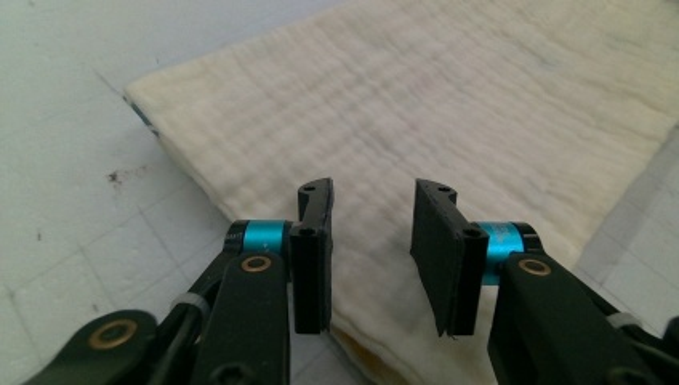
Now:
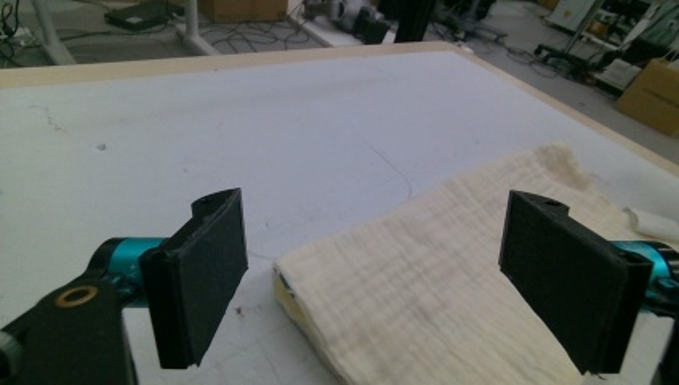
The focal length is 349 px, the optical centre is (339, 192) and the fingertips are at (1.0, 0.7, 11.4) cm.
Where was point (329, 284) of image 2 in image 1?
[221, 114]
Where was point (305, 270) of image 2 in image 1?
[178, 96]
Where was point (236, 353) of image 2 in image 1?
[109, 231]
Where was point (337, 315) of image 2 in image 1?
[234, 154]
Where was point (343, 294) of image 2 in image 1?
[247, 125]
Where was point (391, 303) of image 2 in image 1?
[327, 132]
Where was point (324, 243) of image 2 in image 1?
[217, 58]
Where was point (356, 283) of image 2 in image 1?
[269, 108]
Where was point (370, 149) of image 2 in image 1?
out of view
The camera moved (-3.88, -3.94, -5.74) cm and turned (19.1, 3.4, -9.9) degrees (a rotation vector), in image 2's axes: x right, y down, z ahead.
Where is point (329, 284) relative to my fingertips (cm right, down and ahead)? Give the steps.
In image 1: (221, 114)
Lens distortion: small
Without the rotation = (221, 114) rotated by (-19.1, -3.4, 9.9) degrees = (206, 210)
Parallax in x = 206 - 329 = -123 px
Pixels from centre = 206 - 339 = -133 px
Depth = (focal length × move right - pixels from centre × move ahead) / parallax = (349 × (-3.88) - (-133) × (-5.74)) / (-123) = (-1354.12 - 763.42) / (-123) = -2117.54 / (-123) = 17.2 cm
Right of the camera = (x - centre x) × depth / focal length = (329 - 339) × 17.2 / 349 = -0.5 cm
Down from the camera = (y - centre y) × depth / focal length = (284 - 192) × 17.2 / 349 = 4.5 cm
From the fingertips = (right, down, depth) - fingertips = (-0.5, 4.5, 17.2) - (1.0, 0.7, 11.4) = (-1.5, 3.8, 5.8) cm
If I closed now, would that point be between the fingertips? no
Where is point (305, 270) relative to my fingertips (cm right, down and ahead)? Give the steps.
In image 1: (178, 96)
Lens distortion: small
Without the rotation = (178, 96) rotated by (-19.1, -3.4, 9.9) degrees = (169, 186)
Parallax in x = 169 - 305 = -136 px
Pixels from centre = 169 - 339 = -170 px
Depth = (focal length × move right - pixels from centre × move ahead) / parallax = (349 × (-3.88) - (-170) × (-5.74)) / (-136) = (-1354.12 - 975.8) / (-136) = -2329.92 / (-136) = 17.1 cm
Right of the camera = (x - centre x) × depth / focal length = (305 - 339) × 17.1 / 349 = -1.7 cm
Down from the camera = (y - centre y) × depth / focal length = (270 - 192) × 17.1 / 349 = 3.8 cm
From the fingertips = (right, down, depth) - fingertips = (-1.7, 3.8, 17.1) - (1.0, 0.7, 11.4) = (-2.7, 3.1, 5.7) cm
If I closed now, would that point be between the fingertips? no
